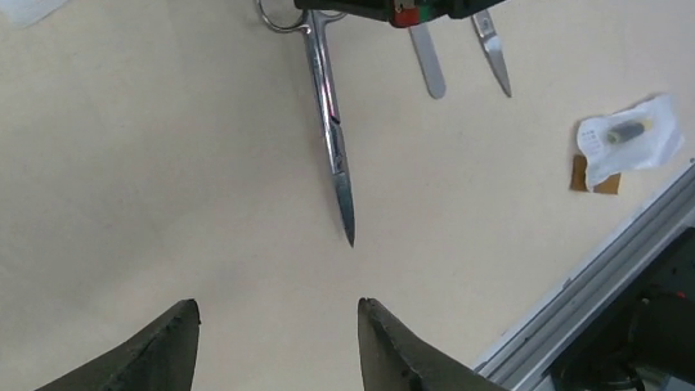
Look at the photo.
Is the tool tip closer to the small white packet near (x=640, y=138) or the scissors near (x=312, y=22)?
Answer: The scissors.
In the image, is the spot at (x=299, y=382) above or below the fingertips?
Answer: Below.
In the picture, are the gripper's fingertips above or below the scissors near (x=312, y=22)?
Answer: Below.
